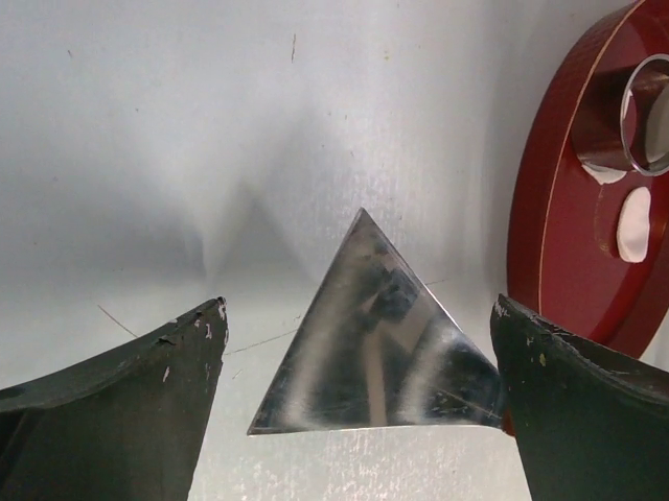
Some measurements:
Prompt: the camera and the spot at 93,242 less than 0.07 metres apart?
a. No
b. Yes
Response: a. No

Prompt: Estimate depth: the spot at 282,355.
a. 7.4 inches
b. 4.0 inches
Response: a. 7.4 inches

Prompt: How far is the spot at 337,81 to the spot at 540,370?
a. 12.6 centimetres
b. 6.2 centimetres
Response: a. 12.6 centimetres

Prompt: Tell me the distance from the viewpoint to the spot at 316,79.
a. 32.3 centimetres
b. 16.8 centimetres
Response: b. 16.8 centimetres

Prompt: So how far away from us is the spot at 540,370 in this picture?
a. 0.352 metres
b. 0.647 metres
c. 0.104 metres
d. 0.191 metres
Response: c. 0.104 metres

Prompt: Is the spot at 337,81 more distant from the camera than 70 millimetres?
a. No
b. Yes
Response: b. Yes

